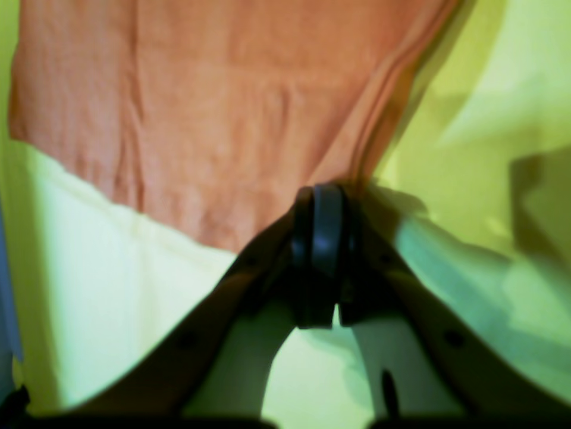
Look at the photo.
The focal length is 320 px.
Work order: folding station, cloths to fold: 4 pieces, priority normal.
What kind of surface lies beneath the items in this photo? A pale, yellowish-white surface
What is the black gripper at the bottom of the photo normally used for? It is used to grasp and move objects.
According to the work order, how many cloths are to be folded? 4 pieces
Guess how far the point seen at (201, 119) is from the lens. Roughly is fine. I'd say 7 inches.
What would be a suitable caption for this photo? A black gripper reaches the edge of an orange cloth on a pale surface.
